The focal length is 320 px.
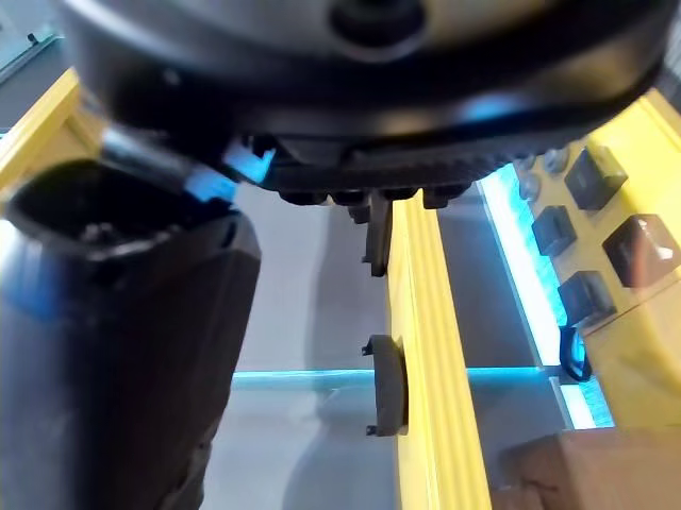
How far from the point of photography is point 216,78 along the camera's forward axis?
1.74 inches

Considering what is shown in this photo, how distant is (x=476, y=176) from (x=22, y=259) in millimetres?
76

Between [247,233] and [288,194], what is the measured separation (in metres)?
0.023

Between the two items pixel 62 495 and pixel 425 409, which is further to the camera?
pixel 425 409

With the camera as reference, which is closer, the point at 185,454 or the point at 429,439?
the point at 185,454

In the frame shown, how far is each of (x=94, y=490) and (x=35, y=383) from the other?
0.065 ft

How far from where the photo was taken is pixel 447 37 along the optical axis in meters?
0.041

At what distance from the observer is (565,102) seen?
4.8 centimetres

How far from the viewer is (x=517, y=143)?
5.4cm

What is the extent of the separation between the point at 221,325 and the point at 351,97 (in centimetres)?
4.8

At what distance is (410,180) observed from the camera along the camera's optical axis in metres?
0.069

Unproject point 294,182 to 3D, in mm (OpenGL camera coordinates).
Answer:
(-12, 17, -71)

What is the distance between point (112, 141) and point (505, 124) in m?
0.063

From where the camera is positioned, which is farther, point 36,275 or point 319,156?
point 319,156

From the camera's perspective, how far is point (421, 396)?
30.4cm

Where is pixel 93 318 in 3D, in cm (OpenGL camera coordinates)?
(-3.3, -0.7, -4.1)

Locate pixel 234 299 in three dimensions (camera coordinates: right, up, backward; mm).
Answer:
(-23, -8, -66)

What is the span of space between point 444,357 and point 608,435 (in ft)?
1.117

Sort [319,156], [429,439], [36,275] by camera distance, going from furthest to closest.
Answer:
[429,439]
[319,156]
[36,275]

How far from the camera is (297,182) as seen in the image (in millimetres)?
70

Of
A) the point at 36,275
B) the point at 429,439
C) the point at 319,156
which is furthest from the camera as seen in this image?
the point at 429,439

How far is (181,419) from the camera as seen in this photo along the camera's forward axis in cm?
5.9

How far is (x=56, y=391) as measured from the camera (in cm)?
4.2
